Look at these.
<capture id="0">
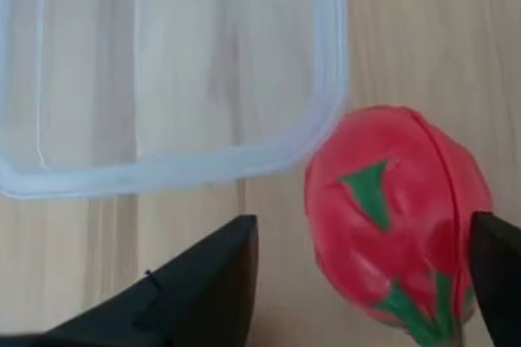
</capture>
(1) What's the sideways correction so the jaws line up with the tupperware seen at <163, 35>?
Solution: Left 7.6 centimeters.
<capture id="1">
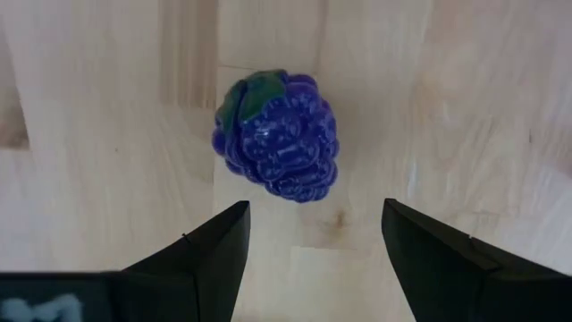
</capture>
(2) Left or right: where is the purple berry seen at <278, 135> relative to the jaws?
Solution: Left.
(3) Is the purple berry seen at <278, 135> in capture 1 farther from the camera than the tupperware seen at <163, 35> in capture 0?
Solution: No.
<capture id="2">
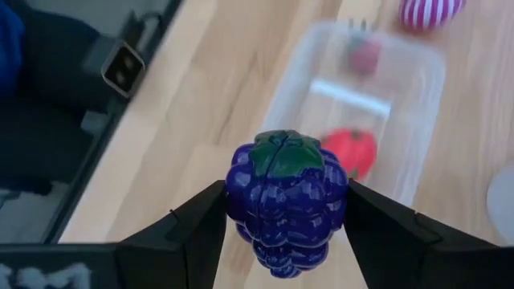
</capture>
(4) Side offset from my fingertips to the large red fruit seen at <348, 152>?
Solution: Right 6.0 centimeters.
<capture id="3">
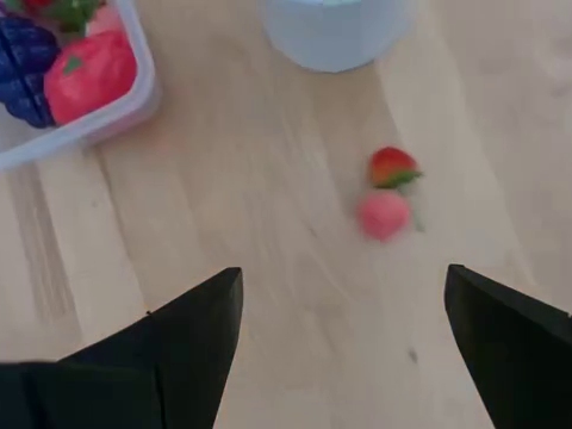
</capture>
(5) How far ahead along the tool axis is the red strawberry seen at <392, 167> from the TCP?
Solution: ~12.4 centimeters.
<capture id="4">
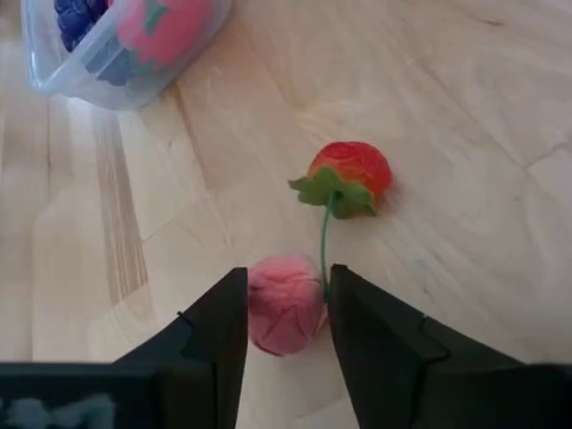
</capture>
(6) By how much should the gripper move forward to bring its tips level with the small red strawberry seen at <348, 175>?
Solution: ~1.7 centimeters.
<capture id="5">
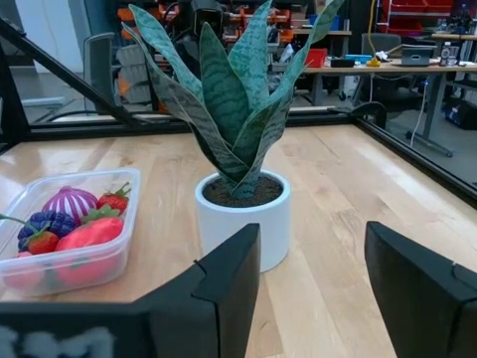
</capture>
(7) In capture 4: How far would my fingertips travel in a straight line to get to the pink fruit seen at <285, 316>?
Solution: ~1.0 centimeters.
